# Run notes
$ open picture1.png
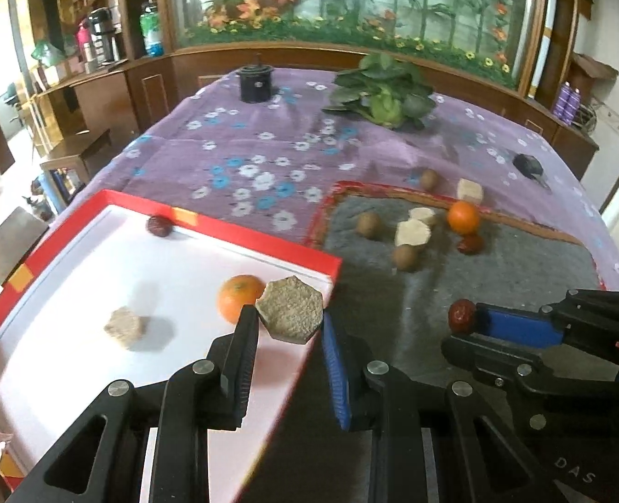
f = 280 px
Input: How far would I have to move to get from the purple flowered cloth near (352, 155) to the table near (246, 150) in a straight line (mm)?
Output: 136 mm.
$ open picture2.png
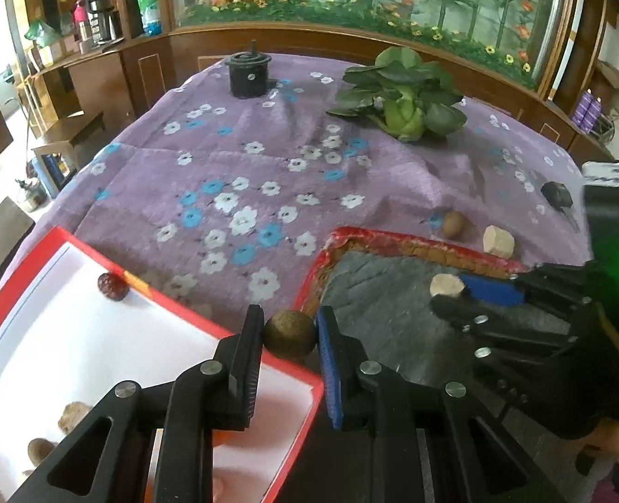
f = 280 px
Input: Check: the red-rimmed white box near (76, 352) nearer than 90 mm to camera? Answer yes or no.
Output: No.
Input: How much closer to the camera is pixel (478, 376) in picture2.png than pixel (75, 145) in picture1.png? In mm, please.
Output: 852 mm.
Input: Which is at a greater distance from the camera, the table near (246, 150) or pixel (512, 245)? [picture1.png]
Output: The table near (246, 150).
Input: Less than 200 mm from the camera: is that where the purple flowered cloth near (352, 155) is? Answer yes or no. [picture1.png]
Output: No.
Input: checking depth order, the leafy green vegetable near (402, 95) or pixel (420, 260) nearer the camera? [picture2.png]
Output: Pixel (420, 260).
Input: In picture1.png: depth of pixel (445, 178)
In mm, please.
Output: 307 mm.
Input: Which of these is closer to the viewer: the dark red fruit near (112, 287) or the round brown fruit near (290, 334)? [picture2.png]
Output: The round brown fruit.
